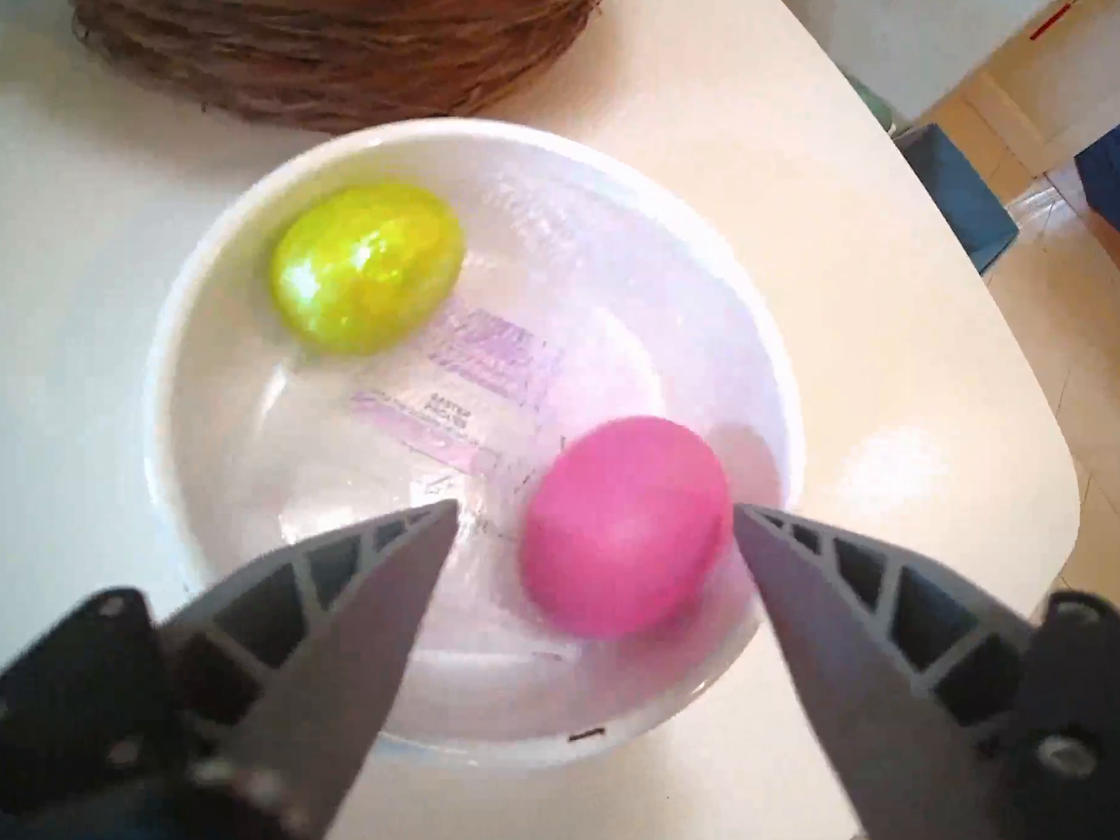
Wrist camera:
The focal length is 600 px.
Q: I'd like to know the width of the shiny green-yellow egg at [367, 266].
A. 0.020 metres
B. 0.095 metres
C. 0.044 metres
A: C.
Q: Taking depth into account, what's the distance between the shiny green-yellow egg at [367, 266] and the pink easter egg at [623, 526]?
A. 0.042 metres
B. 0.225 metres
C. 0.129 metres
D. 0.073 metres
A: D.
